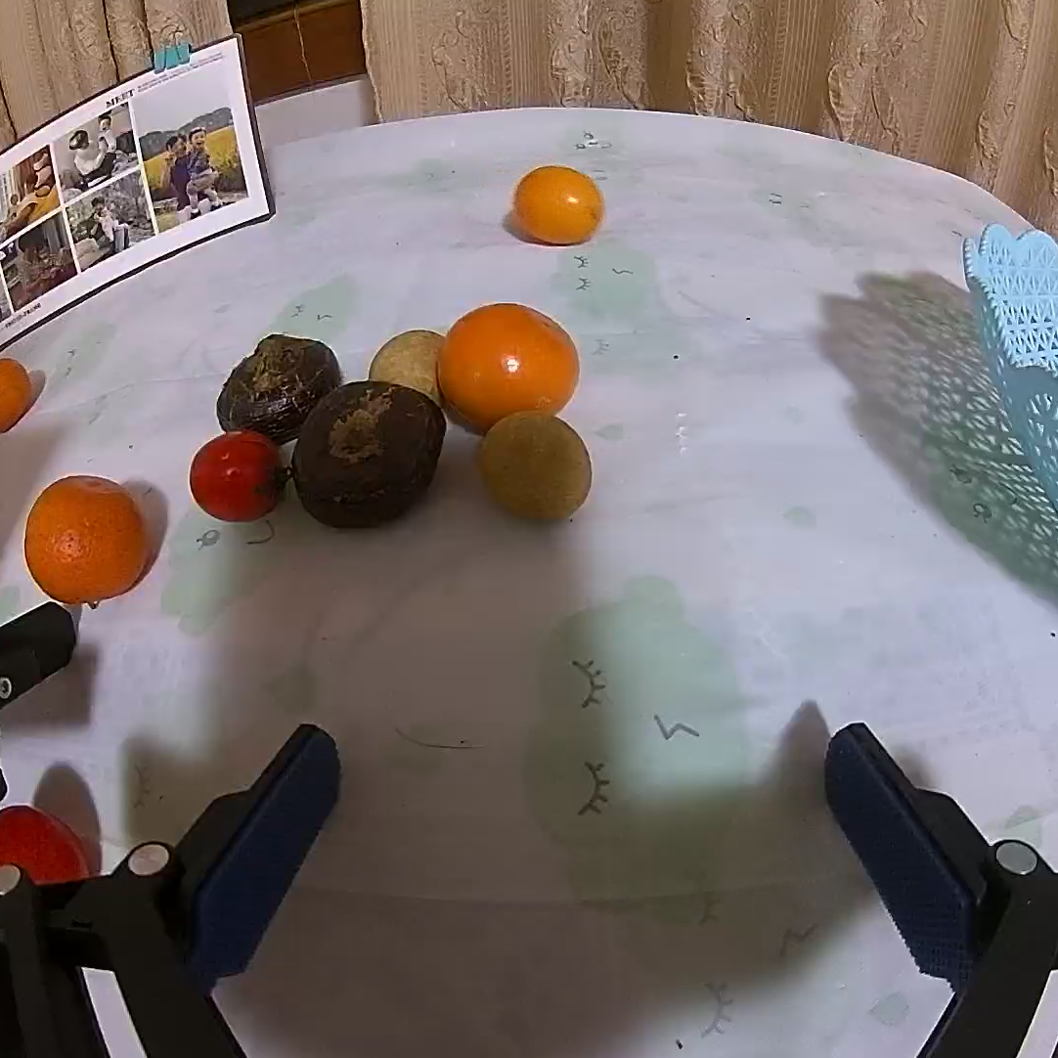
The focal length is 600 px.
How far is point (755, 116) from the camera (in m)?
0.540
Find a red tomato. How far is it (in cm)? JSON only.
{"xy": [237, 472], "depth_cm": 13.7}
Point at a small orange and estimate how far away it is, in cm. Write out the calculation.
Position in the image: (508, 358)
Opposite edges: (438, 379), (574, 346)
Size in the image = sqrt((574 - 438)^2 + (379 - 346)^2) = 140 px
Real size ≈ 3.6 cm
Depth = focal length * real size / size in the image = 600 * 3.6 / 140 = 15.4 cm
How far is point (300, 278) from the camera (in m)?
0.240
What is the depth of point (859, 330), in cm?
20.4
